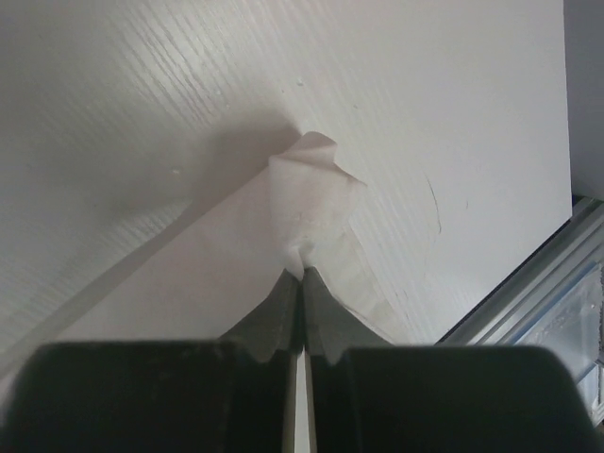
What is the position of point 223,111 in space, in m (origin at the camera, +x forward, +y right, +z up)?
(0.165, -0.036, 0.054)

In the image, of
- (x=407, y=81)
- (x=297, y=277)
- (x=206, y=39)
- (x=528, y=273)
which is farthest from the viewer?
(x=528, y=273)

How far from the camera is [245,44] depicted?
159 mm

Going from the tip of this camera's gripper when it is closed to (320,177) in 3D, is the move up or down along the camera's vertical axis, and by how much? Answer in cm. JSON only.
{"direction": "up", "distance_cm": 4.1}

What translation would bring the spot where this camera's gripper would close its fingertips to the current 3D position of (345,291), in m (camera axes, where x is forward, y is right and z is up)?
(0.098, 0.030, -0.022)

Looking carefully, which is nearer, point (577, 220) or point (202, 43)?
point (202, 43)

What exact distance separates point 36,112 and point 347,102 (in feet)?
0.45

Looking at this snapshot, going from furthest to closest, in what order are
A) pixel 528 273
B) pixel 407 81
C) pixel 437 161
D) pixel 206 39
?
pixel 528 273 → pixel 437 161 → pixel 407 81 → pixel 206 39

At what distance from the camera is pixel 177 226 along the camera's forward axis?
175 millimetres

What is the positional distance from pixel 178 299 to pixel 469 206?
0.696 ft

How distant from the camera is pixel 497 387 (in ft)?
0.10

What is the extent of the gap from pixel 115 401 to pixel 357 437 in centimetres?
2.0

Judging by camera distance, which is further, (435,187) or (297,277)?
(435,187)

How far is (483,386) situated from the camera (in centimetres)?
3.1

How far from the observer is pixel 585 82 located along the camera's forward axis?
0.28 metres

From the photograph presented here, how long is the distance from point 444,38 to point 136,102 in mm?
166

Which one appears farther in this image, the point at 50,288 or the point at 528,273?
the point at 528,273

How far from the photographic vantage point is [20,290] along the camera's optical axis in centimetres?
15.5

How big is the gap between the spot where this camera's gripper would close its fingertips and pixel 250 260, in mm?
56

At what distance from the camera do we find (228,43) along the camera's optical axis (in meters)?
0.15

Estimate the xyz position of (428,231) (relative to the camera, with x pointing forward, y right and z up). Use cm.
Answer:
(26.2, 9.0, 0.0)

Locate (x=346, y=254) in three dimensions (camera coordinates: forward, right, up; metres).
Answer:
(0.234, 0.028, -0.014)

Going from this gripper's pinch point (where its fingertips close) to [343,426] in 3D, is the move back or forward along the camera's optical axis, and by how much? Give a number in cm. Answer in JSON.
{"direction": "back", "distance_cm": 11.6}

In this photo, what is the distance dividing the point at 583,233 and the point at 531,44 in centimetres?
23.8

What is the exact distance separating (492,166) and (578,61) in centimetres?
10.1

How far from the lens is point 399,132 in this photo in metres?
0.21

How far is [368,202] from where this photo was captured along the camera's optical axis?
22.5 cm
